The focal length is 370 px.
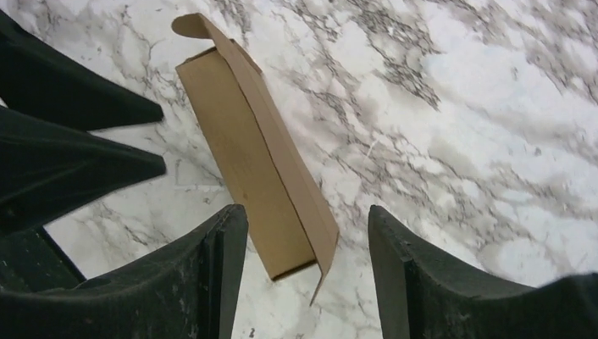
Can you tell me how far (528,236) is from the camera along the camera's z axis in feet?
1.105

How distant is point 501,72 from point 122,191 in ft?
1.307

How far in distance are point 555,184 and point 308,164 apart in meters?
0.237

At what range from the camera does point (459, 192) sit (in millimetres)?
346

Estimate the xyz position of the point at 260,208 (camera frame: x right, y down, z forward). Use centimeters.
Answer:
(-2.8, 2.9, 27.4)

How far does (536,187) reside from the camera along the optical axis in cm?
33.8

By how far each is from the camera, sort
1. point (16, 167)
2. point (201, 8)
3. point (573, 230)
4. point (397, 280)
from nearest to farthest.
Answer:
1. point (397, 280)
2. point (16, 167)
3. point (573, 230)
4. point (201, 8)

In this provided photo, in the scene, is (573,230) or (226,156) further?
(573,230)

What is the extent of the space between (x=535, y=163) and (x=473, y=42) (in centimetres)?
13.2

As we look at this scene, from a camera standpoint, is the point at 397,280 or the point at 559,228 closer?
the point at 397,280

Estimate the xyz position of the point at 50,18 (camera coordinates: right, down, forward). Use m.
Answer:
(-0.266, -0.162, 0.403)

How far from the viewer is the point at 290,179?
23.8 cm

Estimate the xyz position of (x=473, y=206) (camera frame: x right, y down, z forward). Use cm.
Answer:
(16.7, 3.5, 34.4)

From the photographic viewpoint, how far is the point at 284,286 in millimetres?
362

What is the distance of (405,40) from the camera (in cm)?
35.8

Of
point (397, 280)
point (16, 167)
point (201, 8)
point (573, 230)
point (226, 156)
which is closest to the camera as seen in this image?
point (397, 280)

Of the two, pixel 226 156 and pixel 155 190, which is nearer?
pixel 226 156

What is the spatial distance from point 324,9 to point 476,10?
5.92 inches

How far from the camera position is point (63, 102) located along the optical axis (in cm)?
21.1

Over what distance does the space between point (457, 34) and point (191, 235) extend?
343mm

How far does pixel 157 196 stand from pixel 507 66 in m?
0.372

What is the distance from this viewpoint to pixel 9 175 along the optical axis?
179 mm

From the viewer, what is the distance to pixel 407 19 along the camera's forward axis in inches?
14.10
